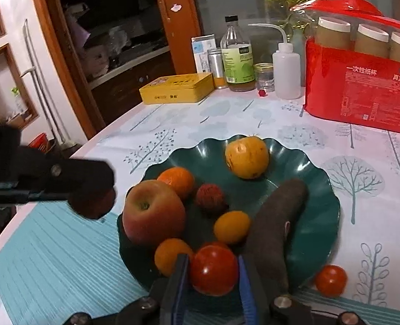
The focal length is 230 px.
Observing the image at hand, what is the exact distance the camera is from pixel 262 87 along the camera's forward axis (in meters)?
0.529

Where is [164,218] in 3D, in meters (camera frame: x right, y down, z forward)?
(-0.033, 0.050, 0.198)

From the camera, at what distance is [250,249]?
0.170 metres

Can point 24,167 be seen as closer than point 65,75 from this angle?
Yes

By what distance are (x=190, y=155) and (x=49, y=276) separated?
0.865 ft

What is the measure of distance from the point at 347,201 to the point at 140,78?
1.562 metres

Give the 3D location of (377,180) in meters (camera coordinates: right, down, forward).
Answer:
(0.242, 0.014, 0.238)

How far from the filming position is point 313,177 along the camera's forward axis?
0.241m

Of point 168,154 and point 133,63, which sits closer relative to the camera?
point 168,154

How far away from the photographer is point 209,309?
0.480ft

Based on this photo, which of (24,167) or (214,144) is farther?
(214,144)

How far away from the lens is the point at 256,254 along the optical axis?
0.537 feet

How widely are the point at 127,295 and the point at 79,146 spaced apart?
4.517 ft

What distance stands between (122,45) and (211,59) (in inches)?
47.80

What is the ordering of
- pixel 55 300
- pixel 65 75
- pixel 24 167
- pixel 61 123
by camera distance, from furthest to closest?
1. pixel 61 123
2. pixel 65 75
3. pixel 55 300
4. pixel 24 167

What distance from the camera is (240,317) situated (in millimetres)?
156

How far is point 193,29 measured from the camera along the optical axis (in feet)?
1.951

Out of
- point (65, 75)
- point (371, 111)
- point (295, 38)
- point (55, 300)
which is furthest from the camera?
point (65, 75)

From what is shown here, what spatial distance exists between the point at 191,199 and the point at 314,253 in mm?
155

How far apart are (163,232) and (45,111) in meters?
1.418

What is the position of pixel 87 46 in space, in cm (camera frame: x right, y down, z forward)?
(-71.5, -76.6, 118.5)

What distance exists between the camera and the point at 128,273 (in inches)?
8.37

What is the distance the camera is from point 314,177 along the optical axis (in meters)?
0.240
